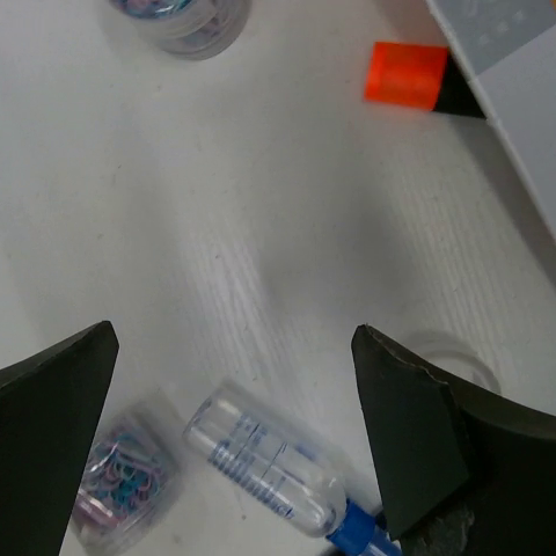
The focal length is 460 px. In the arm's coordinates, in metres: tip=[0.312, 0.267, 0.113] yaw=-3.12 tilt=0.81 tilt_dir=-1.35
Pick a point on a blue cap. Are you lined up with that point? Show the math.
Blue cap: at (351, 538)
Where the gripper would land if lowered vertically: (278, 299)
Gap right in the image ~ 0.042 m
Gap up in the image ~ -0.114 m
Image right, in the arm's axes = (cos(yaw), sin(yaw)) = (cos(-3.12), sin(-3.12)) = (-1.000, -0.022)
Image up, in the arm's axes = (-sin(yaw), cos(yaw)) = (0.022, -1.000)
Move = gap right * image right + gap up * image up = 0.042 * (-1.000, -0.022) + (-0.114) * (0.022, -1.000) = (-0.045, 0.113) m
New position = tip + move = (0.312, 0.267) + (-0.045, 0.113) = (0.267, 0.380) m
Distance to move = sqrt((-0.045)**2 + 0.113**2) = 0.122 m
Lined up (within 0.02 m)? 0.122 >= 0.02, so no
